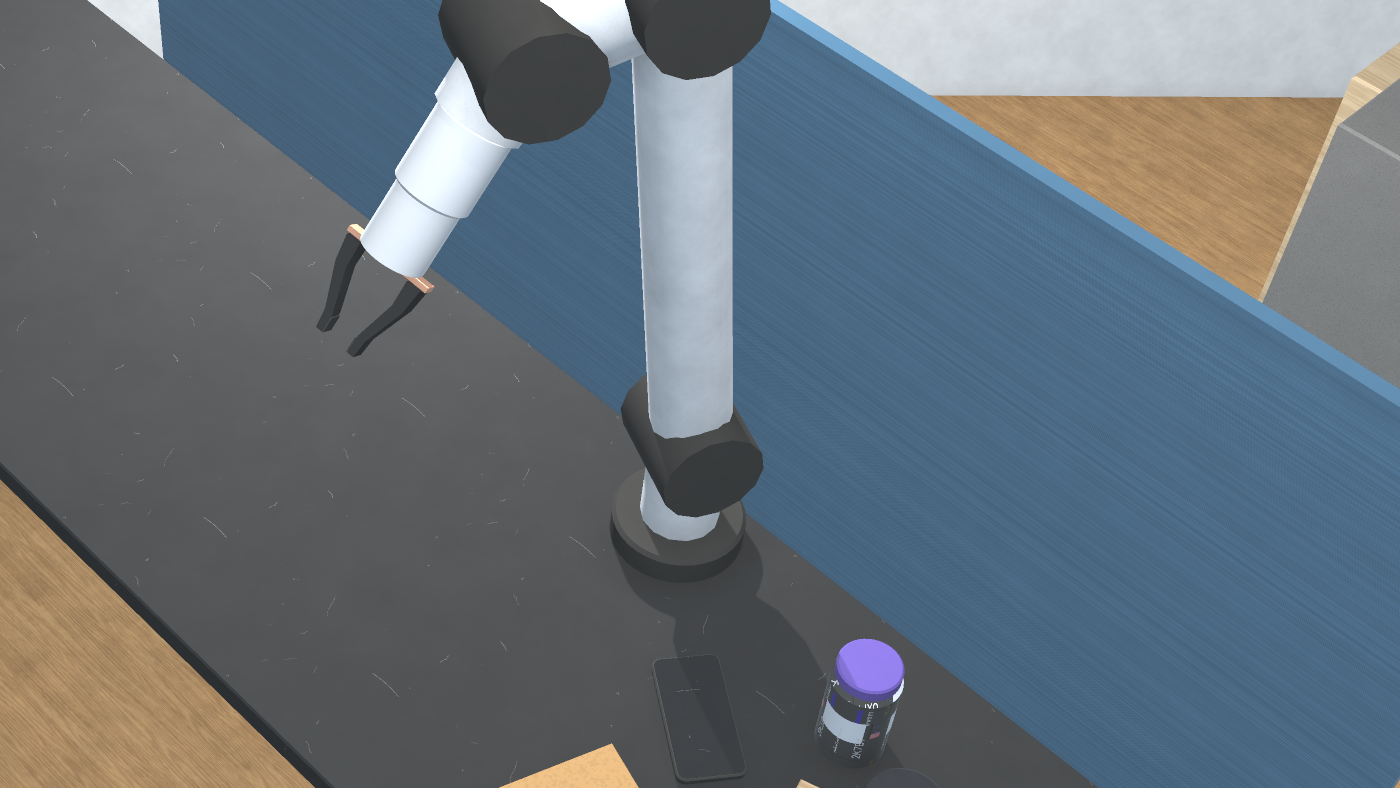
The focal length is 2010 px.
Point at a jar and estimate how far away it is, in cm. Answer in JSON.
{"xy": [859, 703], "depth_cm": 183.1}
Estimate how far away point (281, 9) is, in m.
2.647
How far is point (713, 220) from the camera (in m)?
1.723
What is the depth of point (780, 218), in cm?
214.3
